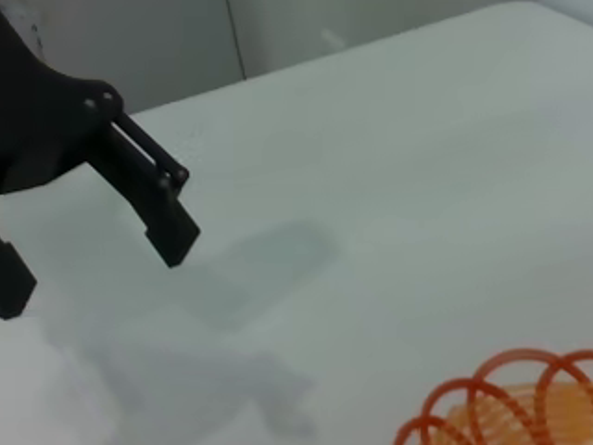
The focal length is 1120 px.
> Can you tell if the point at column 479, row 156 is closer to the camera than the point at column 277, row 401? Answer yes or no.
no
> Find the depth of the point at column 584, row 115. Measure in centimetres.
69.3 centimeters
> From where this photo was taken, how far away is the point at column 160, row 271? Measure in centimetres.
60.4 centimeters
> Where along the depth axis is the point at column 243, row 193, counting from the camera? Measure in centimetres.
66.7 centimeters
